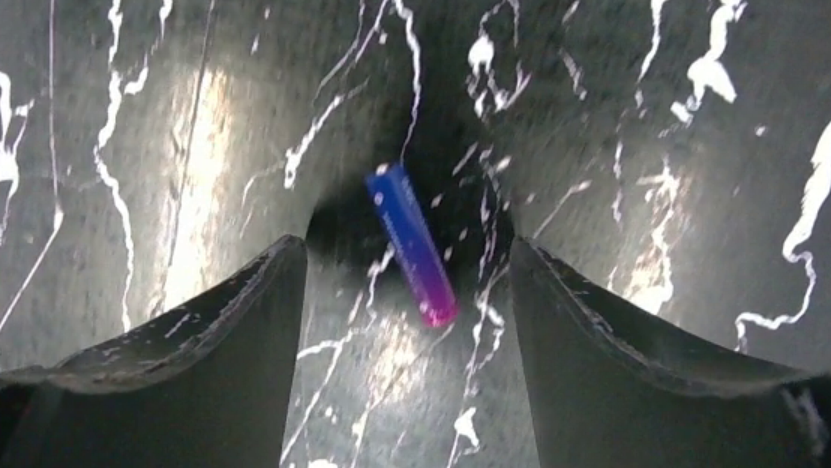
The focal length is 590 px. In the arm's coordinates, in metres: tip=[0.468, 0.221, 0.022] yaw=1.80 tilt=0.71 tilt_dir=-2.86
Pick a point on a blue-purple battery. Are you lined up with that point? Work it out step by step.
Blue-purple battery: at (411, 264)
Where the gripper would land, going straight down: (408, 252)
Gap right in the image ≈ 0.001 m
Gap up in the image ≈ -0.003 m
Image right, in the arm's axes = (cos(yaw), sin(yaw)) = (cos(1.80), sin(1.80)) = (-0.227, 0.974)
Image up, in the arm's axes = (-sin(yaw), cos(yaw)) = (-0.974, -0.227)
Move = gap right * image right + gap up * image up = 0.001 * (-0.227, 0.974) + (-0.003) * (-0.974, -0.227) = (0.003, 0.002) m
Target = tip + move = (0.468, 0.221) + (0.003, 0.002) = (0.471, 0.223) m
Distance to move = sqrt(0.003^2 + 0.002^2) = 0.004 m
Lined up (within 0.02 m)? 0.004 < 0.02, so yes
